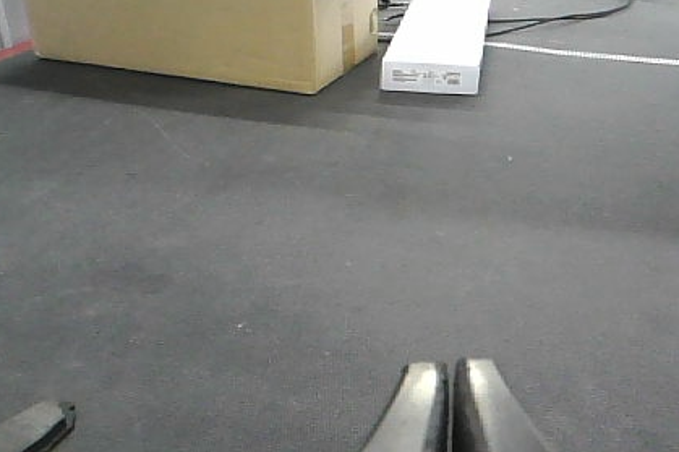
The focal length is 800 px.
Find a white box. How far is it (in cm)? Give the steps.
Position in the image: (436, 51)
Edge pixels: (397, 30), (483, 43)
Size in the image = √((483 - 397)² + (43 - 30)²) = 87 px
True size ≈ 13.7 cm
Depth = focal length × true size / size in the image = 800 × 13.7 / 87 = 126.0 cm
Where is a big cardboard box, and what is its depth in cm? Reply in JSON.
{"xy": [266, 4], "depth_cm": 105.7}
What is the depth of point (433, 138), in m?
0.975
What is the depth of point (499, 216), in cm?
79.8
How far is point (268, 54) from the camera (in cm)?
109.0
